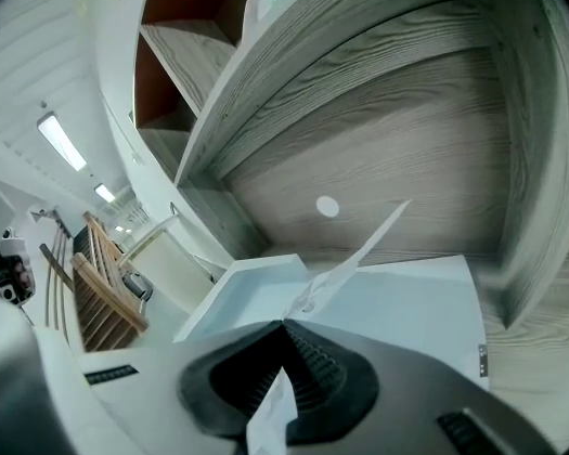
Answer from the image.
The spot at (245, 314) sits 336 millimeters from the camera.
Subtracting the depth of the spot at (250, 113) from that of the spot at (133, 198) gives 3357 millimeters.
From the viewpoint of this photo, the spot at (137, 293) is 2354 millimeters away.
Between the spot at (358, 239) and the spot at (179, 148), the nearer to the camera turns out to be the spot at (358, 239).
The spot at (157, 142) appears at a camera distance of 365 millimeters.
